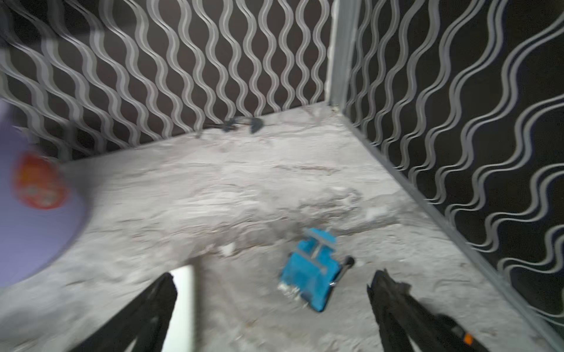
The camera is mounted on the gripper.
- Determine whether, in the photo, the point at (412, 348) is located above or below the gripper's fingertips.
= below
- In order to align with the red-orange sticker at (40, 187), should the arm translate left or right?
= left
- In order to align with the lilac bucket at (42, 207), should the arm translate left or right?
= left
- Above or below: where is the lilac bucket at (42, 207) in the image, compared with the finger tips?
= above
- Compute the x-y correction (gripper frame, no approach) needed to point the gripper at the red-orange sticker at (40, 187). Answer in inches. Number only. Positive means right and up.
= -12.8, -2.1
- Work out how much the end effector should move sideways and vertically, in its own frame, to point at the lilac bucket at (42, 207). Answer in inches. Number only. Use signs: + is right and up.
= -12.7, -3.0
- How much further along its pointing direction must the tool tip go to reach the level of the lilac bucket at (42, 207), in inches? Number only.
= 6.3
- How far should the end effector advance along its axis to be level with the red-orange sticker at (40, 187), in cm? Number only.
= 16.9
